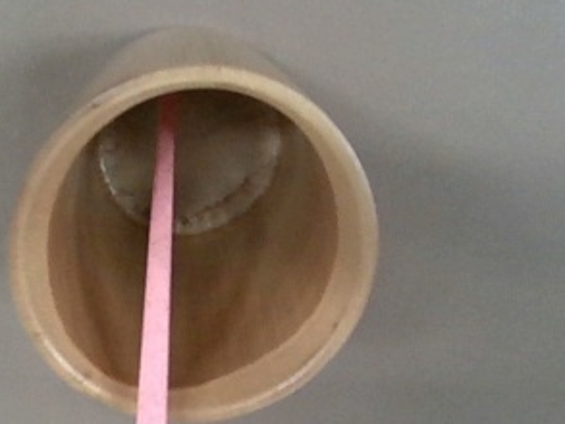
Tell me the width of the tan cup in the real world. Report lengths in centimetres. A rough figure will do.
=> About 8 centimetres, judging by the image.
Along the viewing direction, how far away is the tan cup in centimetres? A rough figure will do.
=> Somewhere near 22 centimetres.
